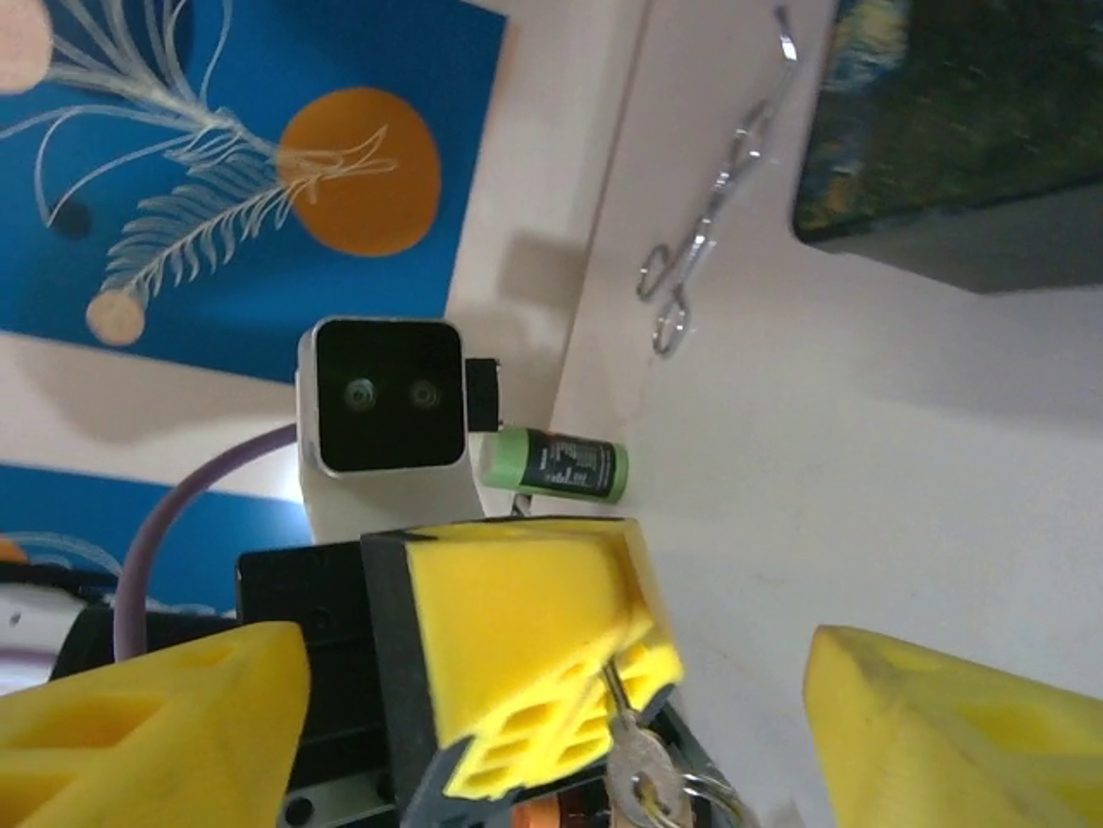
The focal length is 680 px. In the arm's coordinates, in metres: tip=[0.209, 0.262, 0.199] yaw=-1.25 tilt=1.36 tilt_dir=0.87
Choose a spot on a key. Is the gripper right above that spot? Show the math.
Key: at (631, 759)
Where the gripper would land: right of the picture
Gap right in the picture ~ -0.013 m
Gap up in the picture ~ -0.011 m
Picture right, in the arm's axes = (cos(yaw), sin(yaw)) = (cos(-1.25), sin(-1.25)) = (0.315, -0.949)
Picture up, in the arm's axes = (-sin(yaw), cos(yaw)) = (0.949, 0.315)
Move = gap right * picture right + gap up * picture up = -0.013 * (0.315, -0.949) + (-0.011) * (0.949, 0.315) = (-0.015, 0.009) m
New position = tip + move = (0.209, 0.262) + (-0.015, 0.009) = (0.194, 0.271) m
Distance to move = sqrt((-0.015)**2 + 0.009**2) = 0.017 m
Lined up (within 0.02 m)? 0.017 < 0.02, so yes
